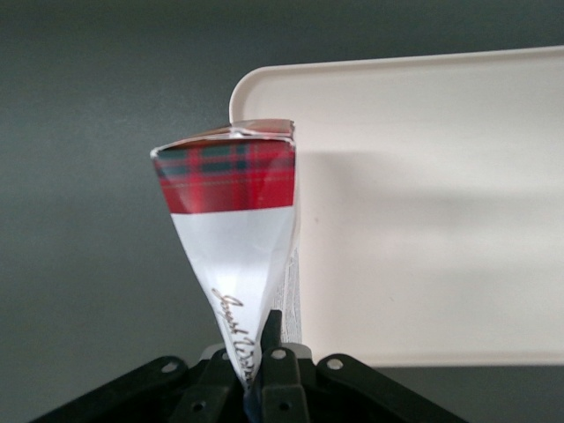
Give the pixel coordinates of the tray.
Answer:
(423, 212)

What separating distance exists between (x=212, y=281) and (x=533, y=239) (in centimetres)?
29.7

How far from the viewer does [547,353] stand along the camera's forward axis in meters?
0.31

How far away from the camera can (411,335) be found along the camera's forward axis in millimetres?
311

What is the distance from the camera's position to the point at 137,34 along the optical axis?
28.5 centimetres

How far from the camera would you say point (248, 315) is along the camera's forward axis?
4.41 inches

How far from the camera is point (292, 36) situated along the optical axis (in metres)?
0.28

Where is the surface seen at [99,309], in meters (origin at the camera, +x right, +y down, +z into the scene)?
(-0.181, 0.092, 0.333)

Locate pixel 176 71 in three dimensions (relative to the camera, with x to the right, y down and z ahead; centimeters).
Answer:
(-9.1, -12.2, 28.8)

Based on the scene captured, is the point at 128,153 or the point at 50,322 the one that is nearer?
the point at 128,153

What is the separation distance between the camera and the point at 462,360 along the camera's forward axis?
0.31m

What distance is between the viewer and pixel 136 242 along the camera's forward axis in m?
0.32

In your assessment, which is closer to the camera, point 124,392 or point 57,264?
point 124,392

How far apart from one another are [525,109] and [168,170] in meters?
0.29

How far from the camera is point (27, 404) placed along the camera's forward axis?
14.10 inches

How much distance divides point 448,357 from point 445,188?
0.16 metres

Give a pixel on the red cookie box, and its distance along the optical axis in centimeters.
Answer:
[236, 239], 10.8 centimeters

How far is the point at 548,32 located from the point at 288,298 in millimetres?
285

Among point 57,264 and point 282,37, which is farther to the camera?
point 57,264
